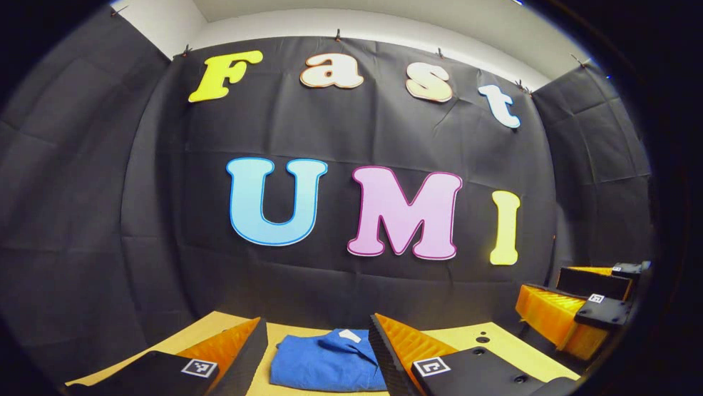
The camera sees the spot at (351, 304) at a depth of 65.8 cm.
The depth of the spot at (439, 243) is 69.0 cm.
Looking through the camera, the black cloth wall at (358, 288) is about 66.8 cm away.
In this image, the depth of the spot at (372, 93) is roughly 73.5 cm.
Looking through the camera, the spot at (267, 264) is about 63.4 cm away.
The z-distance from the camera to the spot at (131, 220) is 52.2 cm.
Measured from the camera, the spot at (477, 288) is 68.4 cm away.
